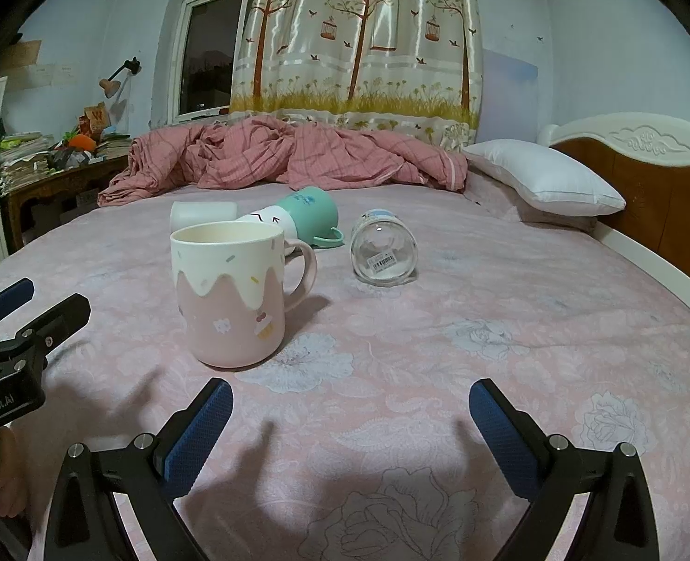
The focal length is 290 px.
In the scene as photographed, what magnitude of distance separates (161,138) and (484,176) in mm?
1367

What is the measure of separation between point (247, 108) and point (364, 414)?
147.2 cm

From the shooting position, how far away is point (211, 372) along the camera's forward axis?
0.18 meters

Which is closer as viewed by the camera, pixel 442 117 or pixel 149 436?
pixel 149 436

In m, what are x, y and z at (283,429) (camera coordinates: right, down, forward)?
(-0.035, 0.084, 0.143)

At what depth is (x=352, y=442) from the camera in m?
0.14

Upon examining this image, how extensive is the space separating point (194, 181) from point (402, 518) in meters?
1.32

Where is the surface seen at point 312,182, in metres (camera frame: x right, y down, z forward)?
(-0.115, -0.345, 0.959)

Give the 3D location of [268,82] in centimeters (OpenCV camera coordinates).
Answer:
(-37.9, -98.2, 112.9)

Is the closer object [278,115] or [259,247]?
[259,247]

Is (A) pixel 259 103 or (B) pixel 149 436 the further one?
(A) pixel 259 103

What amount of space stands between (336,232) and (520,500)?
42.2cm

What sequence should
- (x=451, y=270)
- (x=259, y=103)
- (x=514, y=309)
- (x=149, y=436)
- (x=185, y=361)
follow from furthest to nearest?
1. (x=259, y=103)
2. (x=451, y=270)
3. (x=514, y=309)
4. (x=185, y=361)
5. (x=149, y=436)

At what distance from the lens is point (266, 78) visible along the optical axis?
1.12 meters

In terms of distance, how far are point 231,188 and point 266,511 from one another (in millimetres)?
1049

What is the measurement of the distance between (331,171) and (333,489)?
3.384 ft

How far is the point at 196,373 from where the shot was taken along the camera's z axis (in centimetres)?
17.9

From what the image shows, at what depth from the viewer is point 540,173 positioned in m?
0.63

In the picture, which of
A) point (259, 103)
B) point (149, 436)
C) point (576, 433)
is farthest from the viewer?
point (259, 103)

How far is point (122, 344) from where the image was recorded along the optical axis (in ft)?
0.64

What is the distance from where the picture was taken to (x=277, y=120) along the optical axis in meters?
1.13

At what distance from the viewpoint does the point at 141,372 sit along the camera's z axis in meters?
0.17

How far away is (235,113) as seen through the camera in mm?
1188
